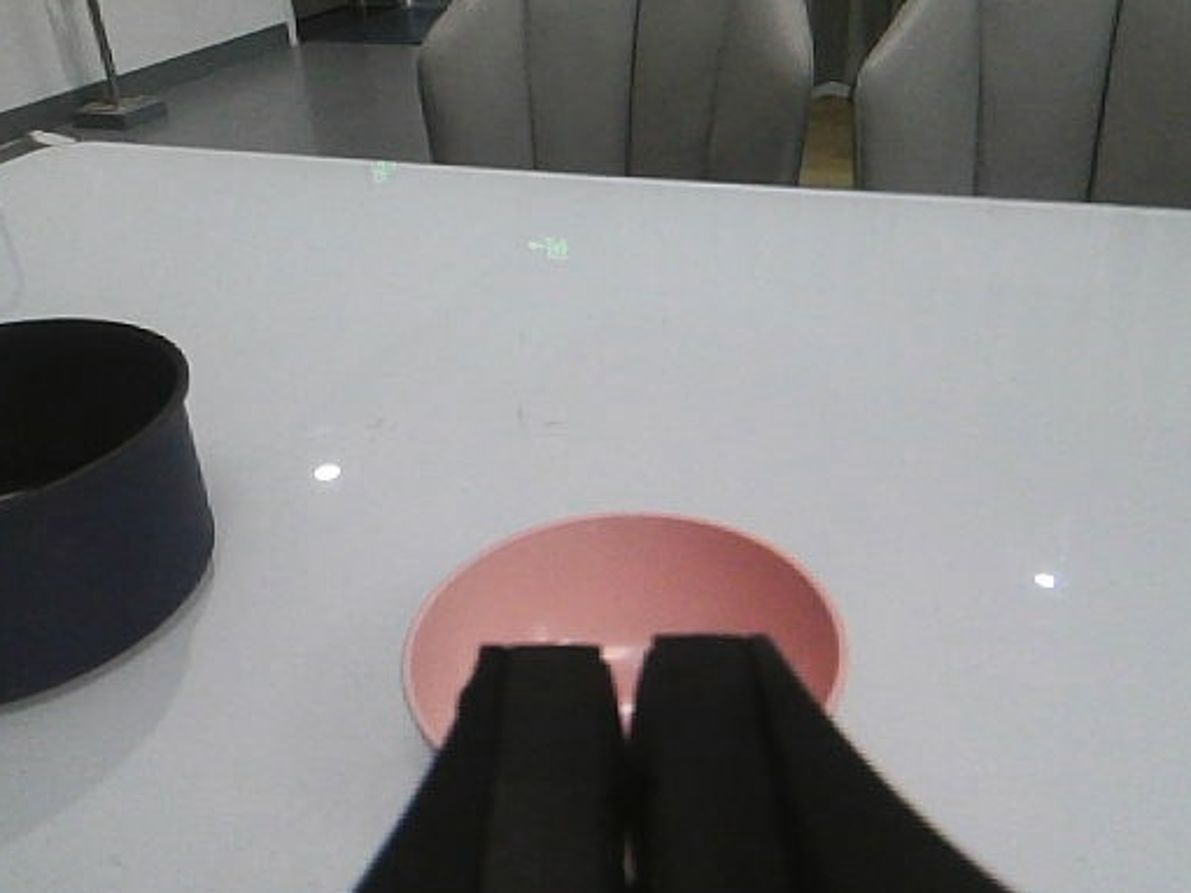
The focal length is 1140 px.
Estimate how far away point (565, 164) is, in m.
1.425
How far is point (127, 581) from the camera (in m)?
0.428
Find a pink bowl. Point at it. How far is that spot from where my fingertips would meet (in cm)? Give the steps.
Where the fingertips would meet: pixel (629, 729), depth ≈ 11.7 cm
Pink bowl: pixel (614, 581), depth ≈ 41.0 cm
Ahead = object depth − fingertip depth = 41.0 − 11.7 = 29.3 cm
Right of the fingertips ≈ 0.2 cm
Down from the fingertips ≈ 2.8 cm
Distance = √(ahead² + right² + down²) = √(29.3² + 0.2² + 2.8²) = 29.4 cm
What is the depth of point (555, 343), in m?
0.670
